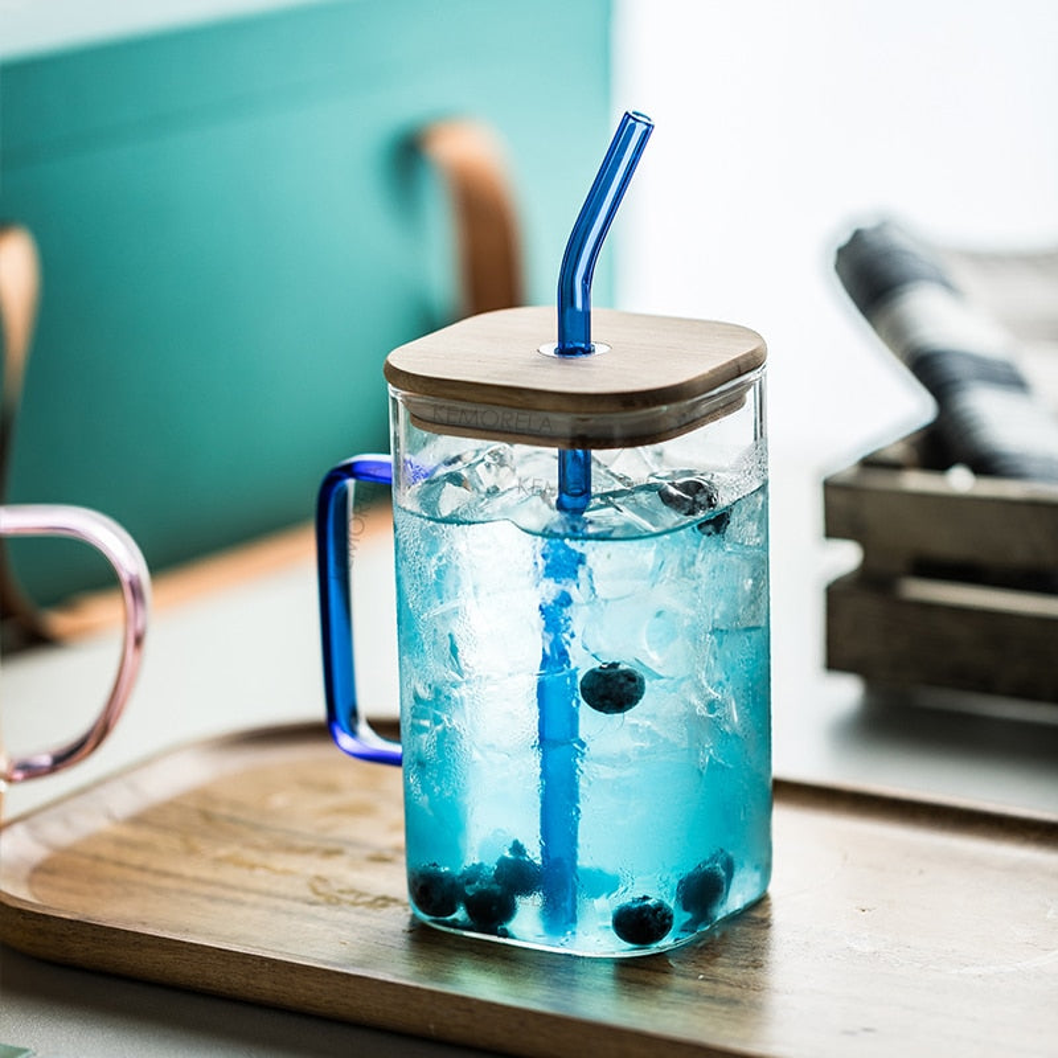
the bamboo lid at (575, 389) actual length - 85 millimetres
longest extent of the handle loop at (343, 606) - 74 millimetres
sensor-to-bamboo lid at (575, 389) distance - 619 millimetres
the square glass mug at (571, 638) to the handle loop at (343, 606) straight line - 94 millimetres
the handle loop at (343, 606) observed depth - 716 millimetres
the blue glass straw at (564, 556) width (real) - 7 millimetres
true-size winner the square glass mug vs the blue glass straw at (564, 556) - the blue glass straw
